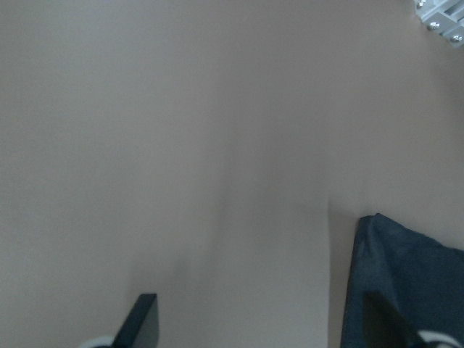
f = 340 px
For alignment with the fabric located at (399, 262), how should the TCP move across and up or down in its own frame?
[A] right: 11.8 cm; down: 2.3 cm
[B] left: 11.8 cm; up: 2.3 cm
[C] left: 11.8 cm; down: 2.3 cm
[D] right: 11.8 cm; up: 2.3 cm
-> [A] right: 11.8 cm; down: 2.3 cm
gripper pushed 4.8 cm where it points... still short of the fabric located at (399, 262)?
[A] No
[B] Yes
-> [B] Yes
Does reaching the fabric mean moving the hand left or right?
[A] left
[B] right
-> [B] right
